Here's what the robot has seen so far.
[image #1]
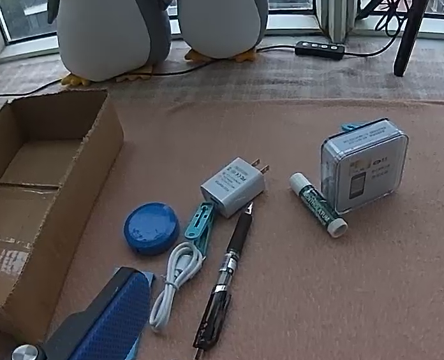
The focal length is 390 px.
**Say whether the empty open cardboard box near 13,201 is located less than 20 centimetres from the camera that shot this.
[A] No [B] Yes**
[A] No

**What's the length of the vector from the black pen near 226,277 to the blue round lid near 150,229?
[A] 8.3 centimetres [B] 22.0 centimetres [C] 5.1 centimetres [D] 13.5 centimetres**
[A] 8.3 centimetres

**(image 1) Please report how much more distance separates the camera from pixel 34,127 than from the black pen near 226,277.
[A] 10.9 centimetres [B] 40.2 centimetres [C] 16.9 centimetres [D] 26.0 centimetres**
[C] 16.9 centimetres

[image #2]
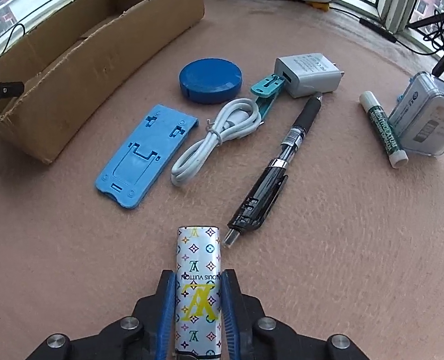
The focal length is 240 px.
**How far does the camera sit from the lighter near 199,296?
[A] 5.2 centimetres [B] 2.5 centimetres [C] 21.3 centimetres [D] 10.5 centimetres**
[D] 10.5 centimetres

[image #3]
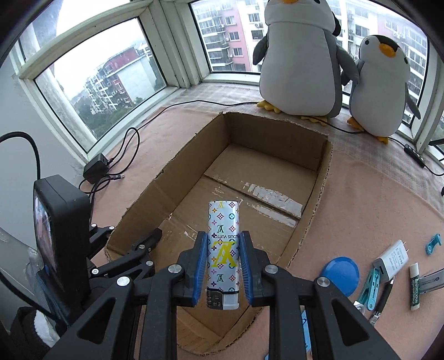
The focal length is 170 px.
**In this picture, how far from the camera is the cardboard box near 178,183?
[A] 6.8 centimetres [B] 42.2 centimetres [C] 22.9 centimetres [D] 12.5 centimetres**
[C] 22.9 centimetres

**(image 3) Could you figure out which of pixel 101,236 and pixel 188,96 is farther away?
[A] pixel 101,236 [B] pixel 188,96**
[B] pixel 188,96

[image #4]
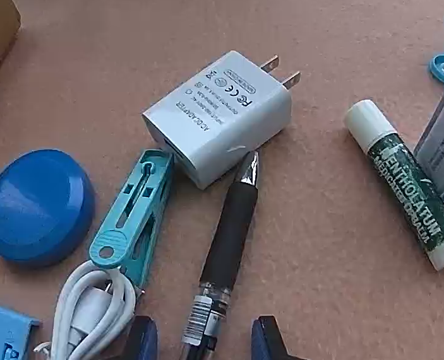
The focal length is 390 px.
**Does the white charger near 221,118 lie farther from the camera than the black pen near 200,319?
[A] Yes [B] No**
[A] Yes

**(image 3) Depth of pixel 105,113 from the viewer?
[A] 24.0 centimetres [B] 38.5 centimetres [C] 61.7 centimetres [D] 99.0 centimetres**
[B] 38.5 centimetres

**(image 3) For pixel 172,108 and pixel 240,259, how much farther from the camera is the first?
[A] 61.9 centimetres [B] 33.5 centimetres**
[B] 33.5 centimetres

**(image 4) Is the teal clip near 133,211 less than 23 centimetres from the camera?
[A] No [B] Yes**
[B] Yes

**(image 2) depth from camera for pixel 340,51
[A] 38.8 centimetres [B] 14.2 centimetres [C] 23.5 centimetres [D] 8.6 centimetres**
[C] 23.5 centimetres

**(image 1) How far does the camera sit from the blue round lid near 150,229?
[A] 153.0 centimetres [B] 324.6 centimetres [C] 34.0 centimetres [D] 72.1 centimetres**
[C] 34.0 centimetres

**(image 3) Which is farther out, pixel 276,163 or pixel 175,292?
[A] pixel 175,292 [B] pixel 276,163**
[B] pixel 276,163

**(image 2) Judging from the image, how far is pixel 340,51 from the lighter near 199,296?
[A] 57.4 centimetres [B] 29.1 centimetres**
[B] 29.1 centimetres

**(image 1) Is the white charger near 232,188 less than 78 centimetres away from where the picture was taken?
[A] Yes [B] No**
[A] Yes

